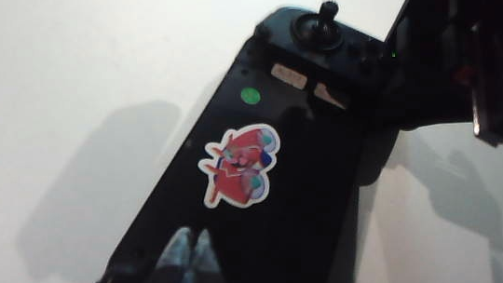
Across, is the red-white sticker at (240, 166) bigger than 5 cm? Return JSON.
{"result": false}
